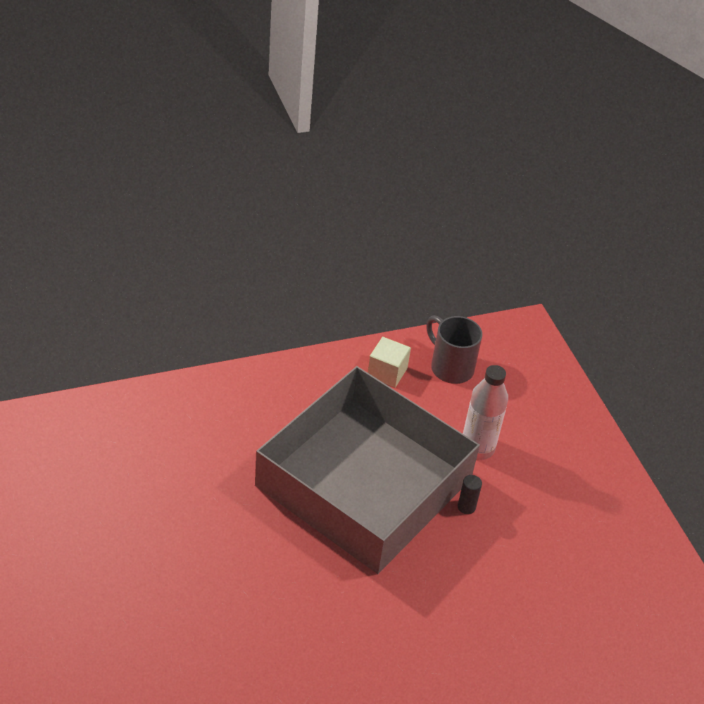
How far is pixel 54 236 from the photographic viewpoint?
10.769 ft

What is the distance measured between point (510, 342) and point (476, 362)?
11.2 cm

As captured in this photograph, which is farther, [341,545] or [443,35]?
[443,35]

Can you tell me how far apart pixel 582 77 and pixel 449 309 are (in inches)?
49.39

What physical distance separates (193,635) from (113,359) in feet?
4.736

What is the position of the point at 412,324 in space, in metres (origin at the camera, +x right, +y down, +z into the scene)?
(0.157, -0.070, 3.159)

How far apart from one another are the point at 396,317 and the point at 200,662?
1.668 m

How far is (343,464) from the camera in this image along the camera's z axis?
6.103 feet

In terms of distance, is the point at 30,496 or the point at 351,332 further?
the point at 351,332

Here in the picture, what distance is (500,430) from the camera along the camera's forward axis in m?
1.868

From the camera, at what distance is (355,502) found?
5.948ft

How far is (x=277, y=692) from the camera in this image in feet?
5.220

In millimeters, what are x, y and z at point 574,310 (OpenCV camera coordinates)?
(587, -109, 3248)

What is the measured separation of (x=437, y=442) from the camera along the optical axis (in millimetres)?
1868

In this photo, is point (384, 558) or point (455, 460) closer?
point (384, 558)

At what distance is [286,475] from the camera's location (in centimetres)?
174.8

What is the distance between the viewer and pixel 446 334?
6.607 feet

